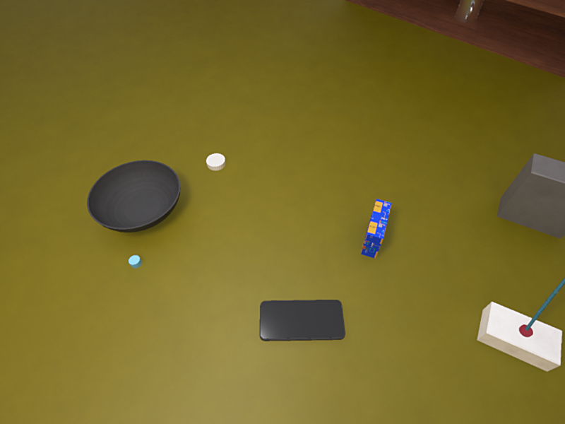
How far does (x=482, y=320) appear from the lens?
2.033ft

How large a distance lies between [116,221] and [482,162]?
0.838 m

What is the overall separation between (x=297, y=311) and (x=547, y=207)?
51.7 cm

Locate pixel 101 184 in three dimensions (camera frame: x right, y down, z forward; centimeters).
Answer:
(-38.0, -5.9, 75.9)

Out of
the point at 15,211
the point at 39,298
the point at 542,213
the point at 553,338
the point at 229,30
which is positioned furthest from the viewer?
the point at 229,30

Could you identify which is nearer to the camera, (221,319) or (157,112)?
(221,319)

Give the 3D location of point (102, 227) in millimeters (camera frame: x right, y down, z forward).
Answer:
(-371, 33, 747)

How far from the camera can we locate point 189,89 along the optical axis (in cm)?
104.3

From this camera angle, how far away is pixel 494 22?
1.272 metres

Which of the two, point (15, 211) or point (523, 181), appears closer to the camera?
point (523, 181)

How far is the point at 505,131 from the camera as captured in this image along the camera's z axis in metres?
0.930

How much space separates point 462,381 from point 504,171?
0.512m

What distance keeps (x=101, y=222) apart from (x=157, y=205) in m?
0.117

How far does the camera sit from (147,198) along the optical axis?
790mm

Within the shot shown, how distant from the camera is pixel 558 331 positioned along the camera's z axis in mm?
576

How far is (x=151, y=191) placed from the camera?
80.0 centimetres

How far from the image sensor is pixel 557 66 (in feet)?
3.621
